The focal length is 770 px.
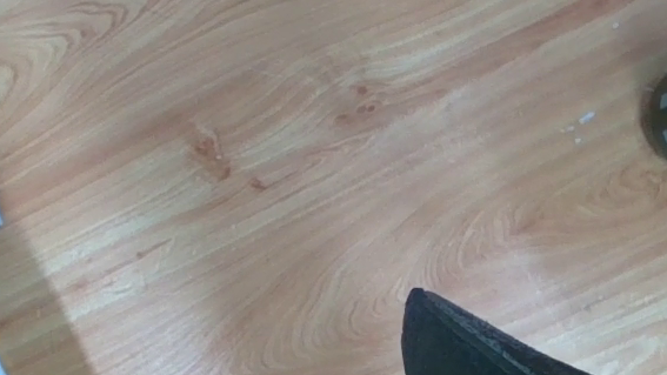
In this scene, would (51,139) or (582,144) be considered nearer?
(51,139)

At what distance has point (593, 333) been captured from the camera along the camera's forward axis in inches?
17.90

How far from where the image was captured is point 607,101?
0.46 metres

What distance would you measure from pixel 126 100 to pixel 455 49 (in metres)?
0.19

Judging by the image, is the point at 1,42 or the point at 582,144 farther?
the point at 582,144

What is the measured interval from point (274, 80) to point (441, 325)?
319 mm

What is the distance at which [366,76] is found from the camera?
44.1 cm

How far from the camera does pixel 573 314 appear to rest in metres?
0.45

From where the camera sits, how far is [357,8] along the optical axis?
442mm

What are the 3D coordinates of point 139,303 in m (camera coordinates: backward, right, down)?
(-0.416, -0.109, 0.065)

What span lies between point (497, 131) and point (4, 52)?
281 mm

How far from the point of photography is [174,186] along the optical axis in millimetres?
422

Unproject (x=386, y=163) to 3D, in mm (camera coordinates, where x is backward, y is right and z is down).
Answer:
(-441, 27, -13)

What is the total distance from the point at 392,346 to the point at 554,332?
9.0 cm

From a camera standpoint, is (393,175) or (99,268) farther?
(393,175)

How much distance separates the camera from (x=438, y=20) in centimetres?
44.9

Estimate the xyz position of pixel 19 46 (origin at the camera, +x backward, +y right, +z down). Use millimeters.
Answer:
(-411, -178, -81)

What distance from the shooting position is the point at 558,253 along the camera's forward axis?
1.488ft

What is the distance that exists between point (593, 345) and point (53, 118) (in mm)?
328

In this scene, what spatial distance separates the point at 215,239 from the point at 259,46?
4.38 inches

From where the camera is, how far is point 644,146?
463 millimetres
